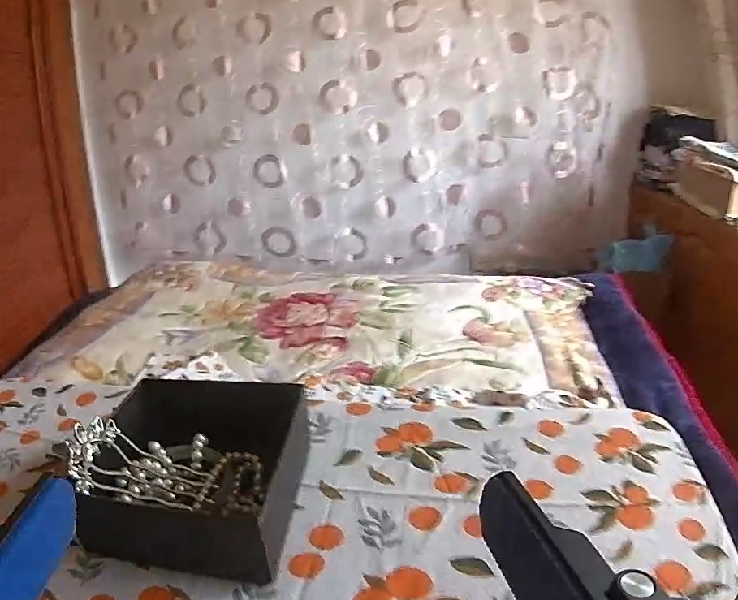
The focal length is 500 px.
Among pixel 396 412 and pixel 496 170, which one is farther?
pixel 496 170

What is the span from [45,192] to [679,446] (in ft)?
4.750

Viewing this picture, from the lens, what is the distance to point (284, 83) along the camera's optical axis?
195.1 centimetres

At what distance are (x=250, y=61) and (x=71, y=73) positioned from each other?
86.3cm

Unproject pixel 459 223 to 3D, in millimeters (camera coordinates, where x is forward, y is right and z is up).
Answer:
(2134, 395, 330)

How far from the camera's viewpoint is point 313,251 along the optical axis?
7.281 feet

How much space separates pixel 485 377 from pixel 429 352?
15.1cm

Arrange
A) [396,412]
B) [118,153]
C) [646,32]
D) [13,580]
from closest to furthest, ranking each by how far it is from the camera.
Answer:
[13,580]
[396,412]
[646,32]
[118,153]

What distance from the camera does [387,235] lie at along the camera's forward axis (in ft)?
7.132

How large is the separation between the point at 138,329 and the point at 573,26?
6.571 feet

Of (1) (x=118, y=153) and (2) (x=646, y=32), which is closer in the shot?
(2) (x=646, y=32)

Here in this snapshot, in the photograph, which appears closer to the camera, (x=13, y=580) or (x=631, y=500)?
(x=13, y=580)

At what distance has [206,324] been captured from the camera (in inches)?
47.02

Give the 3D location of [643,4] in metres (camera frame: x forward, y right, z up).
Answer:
(1.678, 1.273, 1.298)

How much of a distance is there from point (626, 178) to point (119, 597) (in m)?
2.307

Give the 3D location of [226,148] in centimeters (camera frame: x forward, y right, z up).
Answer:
(206.5, -60.5, 67.3)

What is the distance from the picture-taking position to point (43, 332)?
3.653 feet

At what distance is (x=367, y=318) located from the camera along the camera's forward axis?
1206mm

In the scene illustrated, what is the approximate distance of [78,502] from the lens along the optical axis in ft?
0.735

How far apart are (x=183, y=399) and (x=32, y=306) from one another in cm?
105.6

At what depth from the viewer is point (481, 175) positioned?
2046 mm

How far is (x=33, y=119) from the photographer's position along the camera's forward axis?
106.1 cm

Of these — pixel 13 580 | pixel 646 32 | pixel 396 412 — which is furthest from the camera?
pixel 646 32
